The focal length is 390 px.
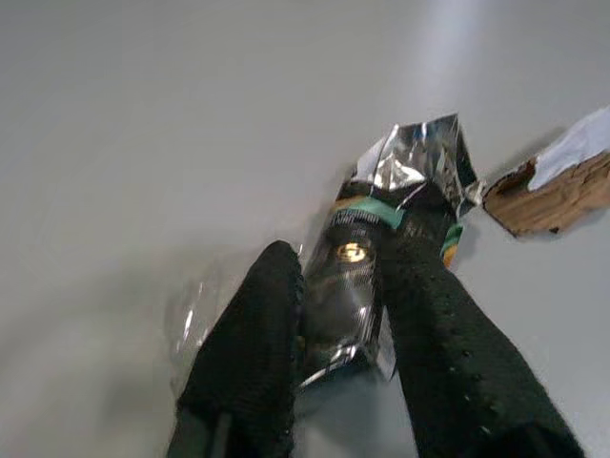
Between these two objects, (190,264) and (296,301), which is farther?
(190,264)

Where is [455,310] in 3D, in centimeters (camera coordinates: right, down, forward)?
(2.6, 1.4, 6.7)

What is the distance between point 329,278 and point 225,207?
0.083 metres

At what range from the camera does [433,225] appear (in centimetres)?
14.2

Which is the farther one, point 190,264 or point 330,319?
point 190,264

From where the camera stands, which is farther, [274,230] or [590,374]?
[274,230]

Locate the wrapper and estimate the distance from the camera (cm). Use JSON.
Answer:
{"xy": [357, 287], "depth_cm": 10.9}

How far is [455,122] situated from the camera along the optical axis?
162 millimetres

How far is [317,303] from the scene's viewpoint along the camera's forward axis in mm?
108

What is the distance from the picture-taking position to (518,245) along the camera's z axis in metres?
0.166

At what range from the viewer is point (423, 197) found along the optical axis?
0.145 metres

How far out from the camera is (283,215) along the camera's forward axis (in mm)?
176

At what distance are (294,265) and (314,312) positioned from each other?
0.020m

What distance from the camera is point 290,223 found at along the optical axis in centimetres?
17.2

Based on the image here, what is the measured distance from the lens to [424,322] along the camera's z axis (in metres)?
0.068

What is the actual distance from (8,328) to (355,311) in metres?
0.124

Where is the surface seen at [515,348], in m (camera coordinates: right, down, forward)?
(0.035, 0.020, 0.064)
